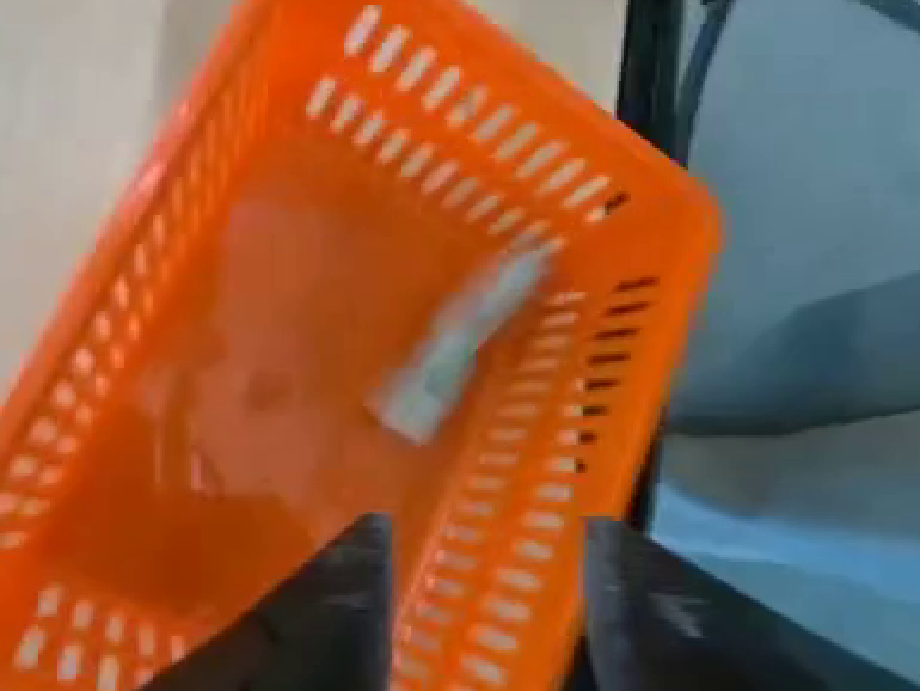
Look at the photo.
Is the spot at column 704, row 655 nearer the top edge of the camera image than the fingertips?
no

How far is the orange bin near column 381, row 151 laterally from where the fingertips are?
22 mm left

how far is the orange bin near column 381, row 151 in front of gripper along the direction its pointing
110 mm

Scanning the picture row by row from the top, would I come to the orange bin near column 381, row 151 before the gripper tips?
yes

